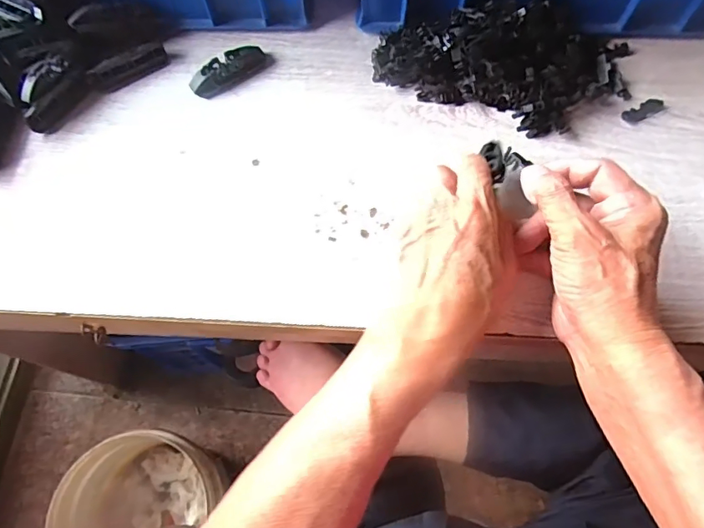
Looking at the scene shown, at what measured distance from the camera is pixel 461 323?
0.303m

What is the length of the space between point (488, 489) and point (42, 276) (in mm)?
920

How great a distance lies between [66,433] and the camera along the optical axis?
105.8 centimetres

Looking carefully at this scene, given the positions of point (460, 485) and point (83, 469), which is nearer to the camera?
point (83, 469)

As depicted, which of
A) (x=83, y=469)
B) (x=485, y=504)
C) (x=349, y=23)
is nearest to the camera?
(x=349, y=23)

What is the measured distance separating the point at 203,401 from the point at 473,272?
2.956ft

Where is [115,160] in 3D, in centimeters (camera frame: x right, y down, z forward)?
(-20.2, -8.8, 41.3)

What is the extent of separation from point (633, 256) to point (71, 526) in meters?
0.964

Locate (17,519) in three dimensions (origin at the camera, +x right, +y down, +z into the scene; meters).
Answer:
(-0.697, 0.531, 1.001)

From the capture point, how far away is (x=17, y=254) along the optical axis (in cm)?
38.0

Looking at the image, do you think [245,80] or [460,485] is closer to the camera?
[245,80]

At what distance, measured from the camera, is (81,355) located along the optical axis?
0.885 m

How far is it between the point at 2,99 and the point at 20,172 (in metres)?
0.061

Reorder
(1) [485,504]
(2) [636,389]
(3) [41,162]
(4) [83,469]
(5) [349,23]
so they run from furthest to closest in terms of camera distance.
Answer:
1. (1) [485,504]
2. (4) [83,469]
3. (5) [349,23]
4. (3) [41,162]
5. (2) [636,389]

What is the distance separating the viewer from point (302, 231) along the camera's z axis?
0.389 m

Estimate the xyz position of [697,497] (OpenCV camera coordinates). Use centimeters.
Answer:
(17.8, 12.0, 25.6)

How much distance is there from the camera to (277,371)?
0.570m

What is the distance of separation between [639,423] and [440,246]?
0.149m

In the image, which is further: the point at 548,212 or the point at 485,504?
the point at 485,504

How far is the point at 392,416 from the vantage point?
292 mm

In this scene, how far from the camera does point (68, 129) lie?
422mm

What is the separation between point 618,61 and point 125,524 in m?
1.046

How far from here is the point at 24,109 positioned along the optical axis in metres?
0.408
